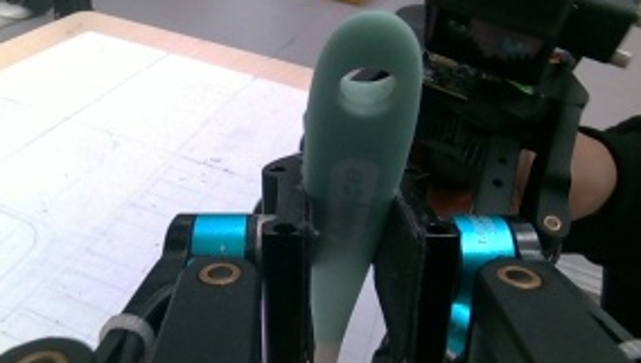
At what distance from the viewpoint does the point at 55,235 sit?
36.1 cm

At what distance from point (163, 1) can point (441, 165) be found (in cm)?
258.4

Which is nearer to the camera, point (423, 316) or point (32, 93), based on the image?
point (423, 316)

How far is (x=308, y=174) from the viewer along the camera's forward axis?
0.09 metres

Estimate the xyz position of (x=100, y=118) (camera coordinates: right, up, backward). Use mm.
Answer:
(-227, 65, -490)

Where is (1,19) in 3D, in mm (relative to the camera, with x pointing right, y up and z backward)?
(-1371, 698, -2002)

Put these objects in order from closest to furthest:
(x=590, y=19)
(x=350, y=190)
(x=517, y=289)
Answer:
(x=517, y=289), (x=350, y=190), (x=590, y=19)

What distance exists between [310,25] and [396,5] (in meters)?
0.69

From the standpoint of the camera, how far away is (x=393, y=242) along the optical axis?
8.8 cm

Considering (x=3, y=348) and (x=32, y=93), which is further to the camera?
(x=32, y=93)

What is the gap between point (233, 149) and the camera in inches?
19.07

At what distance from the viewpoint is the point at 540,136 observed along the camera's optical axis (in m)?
0.18

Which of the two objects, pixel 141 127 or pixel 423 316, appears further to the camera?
pixel 141 127

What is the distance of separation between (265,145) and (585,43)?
0.37 m

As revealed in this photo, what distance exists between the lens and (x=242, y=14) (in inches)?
96.14

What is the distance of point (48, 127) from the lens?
1.526 feet

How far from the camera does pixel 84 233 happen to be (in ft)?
1.21

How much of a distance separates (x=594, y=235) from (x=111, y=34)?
24.95 inches

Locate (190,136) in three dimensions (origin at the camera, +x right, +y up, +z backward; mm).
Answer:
(-133, 46, -492)

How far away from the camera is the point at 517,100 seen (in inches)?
6.64

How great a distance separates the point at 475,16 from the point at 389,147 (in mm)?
83

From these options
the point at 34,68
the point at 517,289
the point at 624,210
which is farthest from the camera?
the point at 34,68

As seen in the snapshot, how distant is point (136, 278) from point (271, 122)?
0.811ft
